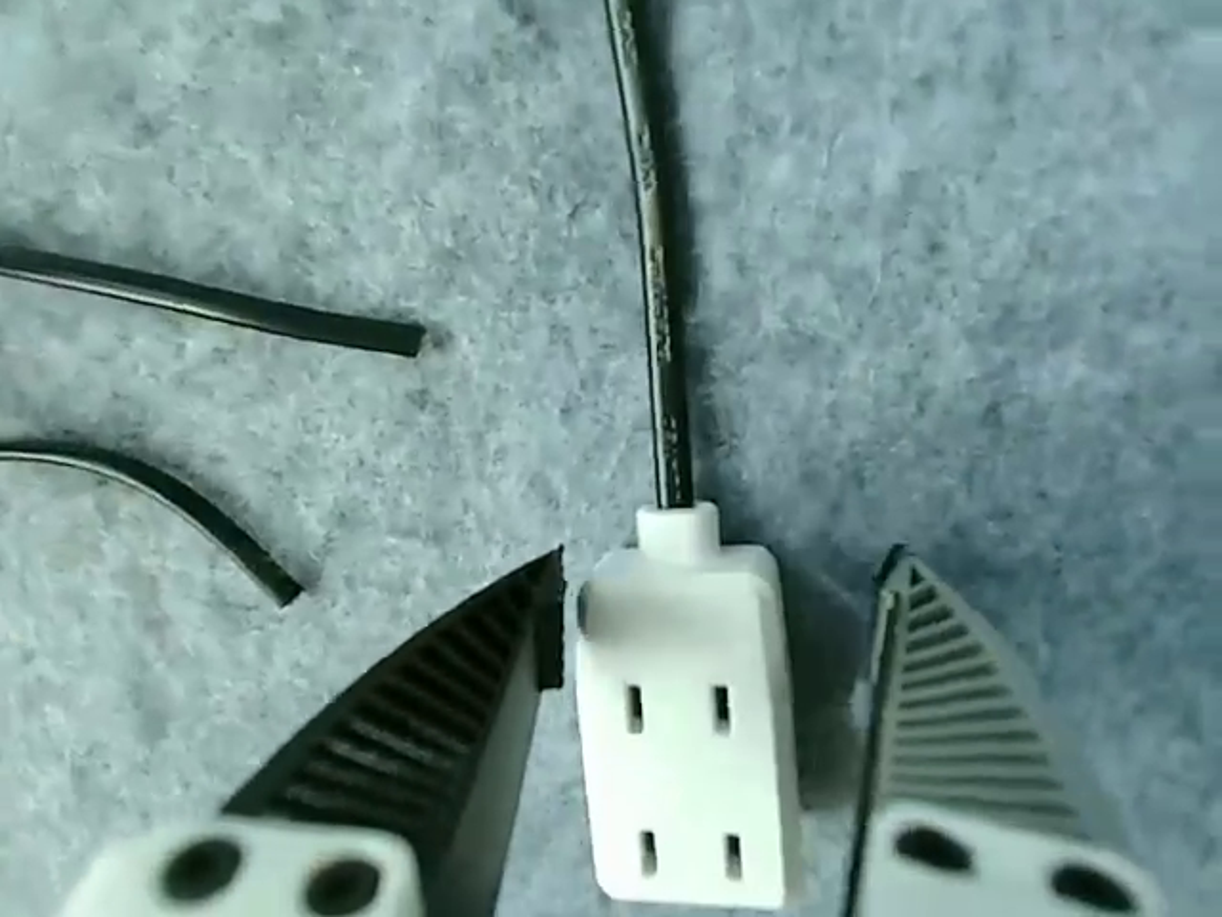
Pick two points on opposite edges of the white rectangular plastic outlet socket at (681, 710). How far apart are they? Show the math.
Real size ≈ 3.0 cm
Endpoints: (580, 719), (791, 702)
Apparent size = sqrt((791 - 580)^2 + (719 - 702)^2) = 212 px
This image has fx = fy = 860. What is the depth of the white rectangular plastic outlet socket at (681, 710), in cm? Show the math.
Distance = focal length * real size / apparent size = 860 * 3.0 / 212 = 12.2 cm
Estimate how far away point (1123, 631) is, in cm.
12.4
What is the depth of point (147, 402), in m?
0.145
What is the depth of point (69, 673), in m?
0.165
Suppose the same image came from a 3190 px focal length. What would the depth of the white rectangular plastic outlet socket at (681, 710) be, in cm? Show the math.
Distance = focal length * real size / apparent size = 3190 * 3.0 / 212 = 45.1 cm
